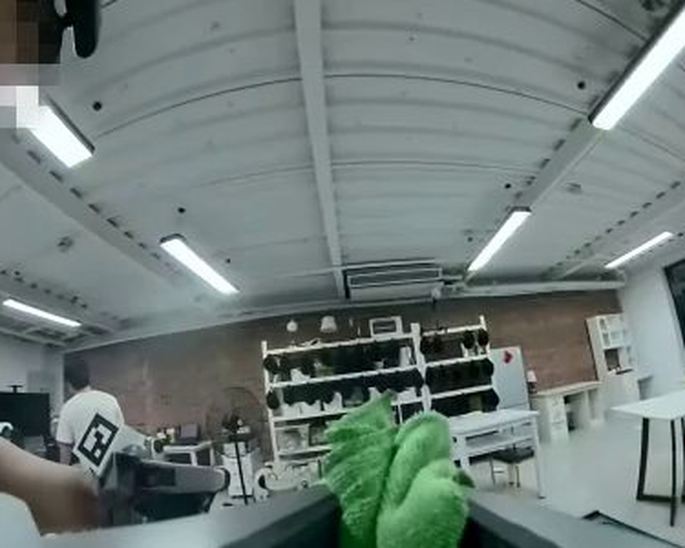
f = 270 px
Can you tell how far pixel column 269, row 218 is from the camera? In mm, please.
2786 mm.
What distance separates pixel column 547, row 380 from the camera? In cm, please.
347 cm.
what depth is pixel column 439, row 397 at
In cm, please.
309 cm.
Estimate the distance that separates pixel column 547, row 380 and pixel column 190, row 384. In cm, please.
576 cm.
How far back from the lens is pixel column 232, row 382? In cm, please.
389 cm.
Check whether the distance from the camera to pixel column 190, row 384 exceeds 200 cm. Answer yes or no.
Yes.
